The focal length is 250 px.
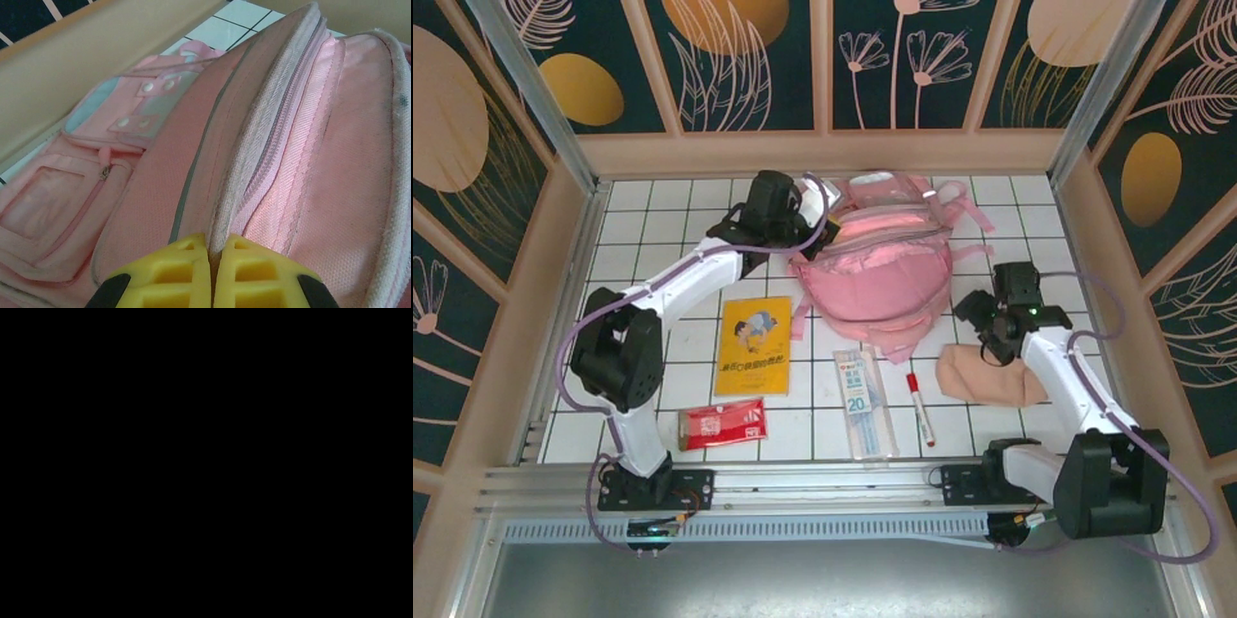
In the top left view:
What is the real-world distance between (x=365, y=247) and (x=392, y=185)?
29 mm

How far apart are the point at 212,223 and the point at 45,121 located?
15.74 inches

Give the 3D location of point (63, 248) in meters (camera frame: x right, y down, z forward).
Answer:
(-0.148, 0.097, 0.264)

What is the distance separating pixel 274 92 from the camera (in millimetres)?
104

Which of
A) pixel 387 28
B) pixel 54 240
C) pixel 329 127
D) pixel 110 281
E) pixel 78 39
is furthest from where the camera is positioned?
pixel 387 28

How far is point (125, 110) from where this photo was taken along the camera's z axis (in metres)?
0.36

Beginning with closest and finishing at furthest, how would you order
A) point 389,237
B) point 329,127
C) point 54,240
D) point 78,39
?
point 389,237, point 329,127, point 54,240, point 78,39

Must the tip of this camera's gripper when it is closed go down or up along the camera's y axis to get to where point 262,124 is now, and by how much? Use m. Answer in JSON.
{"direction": "up", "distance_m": 0.046}

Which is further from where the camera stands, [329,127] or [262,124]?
[329,127]

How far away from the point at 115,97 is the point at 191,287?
36.2 cm

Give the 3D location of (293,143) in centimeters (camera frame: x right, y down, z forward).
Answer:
(4.1, -0.5, 11.7)

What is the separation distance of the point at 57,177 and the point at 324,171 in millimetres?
315

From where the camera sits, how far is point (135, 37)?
1.504ft

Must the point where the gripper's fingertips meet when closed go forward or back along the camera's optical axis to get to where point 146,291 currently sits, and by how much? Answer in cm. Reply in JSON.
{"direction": "back", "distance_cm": 3.5}

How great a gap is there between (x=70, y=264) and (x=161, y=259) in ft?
0.77

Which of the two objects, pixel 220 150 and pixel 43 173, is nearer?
pixel 220 150

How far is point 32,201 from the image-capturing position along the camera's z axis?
0.31m

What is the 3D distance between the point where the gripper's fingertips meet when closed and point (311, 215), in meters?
0.05

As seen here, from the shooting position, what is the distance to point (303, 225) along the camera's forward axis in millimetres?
110

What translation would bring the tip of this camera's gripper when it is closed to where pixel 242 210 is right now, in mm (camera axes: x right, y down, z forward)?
(13, -14, 1)

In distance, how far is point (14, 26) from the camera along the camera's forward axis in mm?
308

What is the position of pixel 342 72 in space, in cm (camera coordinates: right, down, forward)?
(8.4, -5.0, 15.4)

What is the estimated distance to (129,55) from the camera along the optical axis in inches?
18.28

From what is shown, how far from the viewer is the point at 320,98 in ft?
0.45

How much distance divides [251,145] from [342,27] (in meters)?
0.58

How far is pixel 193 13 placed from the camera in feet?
1.80
